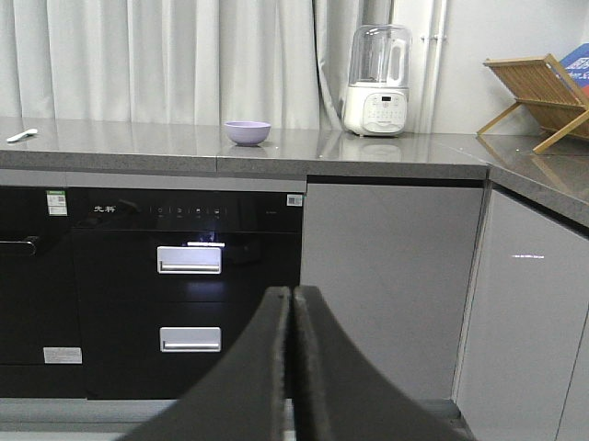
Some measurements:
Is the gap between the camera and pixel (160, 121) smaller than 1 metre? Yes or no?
No
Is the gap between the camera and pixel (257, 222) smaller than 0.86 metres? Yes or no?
No
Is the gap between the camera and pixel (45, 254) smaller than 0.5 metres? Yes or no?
No
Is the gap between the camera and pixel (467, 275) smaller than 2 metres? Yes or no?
Yes
